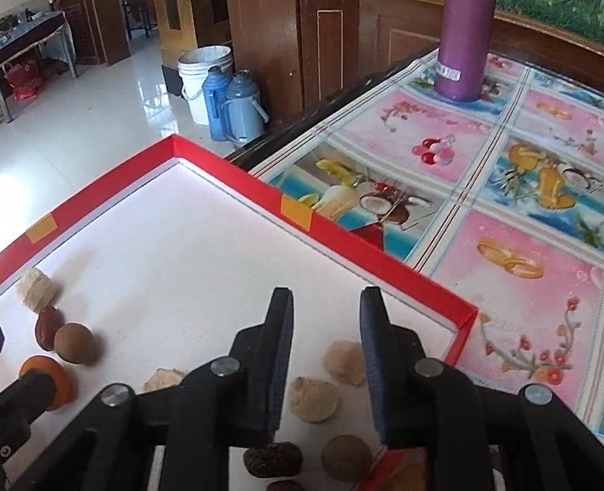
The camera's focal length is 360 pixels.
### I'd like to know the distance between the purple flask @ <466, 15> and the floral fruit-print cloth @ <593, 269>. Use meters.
Approximately 0.297 meters.

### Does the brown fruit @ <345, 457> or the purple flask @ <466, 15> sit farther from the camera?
The purple flask.

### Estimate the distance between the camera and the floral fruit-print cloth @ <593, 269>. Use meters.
Approximately 0.209 meters.

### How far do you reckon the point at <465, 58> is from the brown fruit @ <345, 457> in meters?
Approximately 0.410 meters.

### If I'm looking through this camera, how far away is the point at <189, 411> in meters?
Approximately 0.068 meters.

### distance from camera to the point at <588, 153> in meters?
Approximately 0.309 meters.

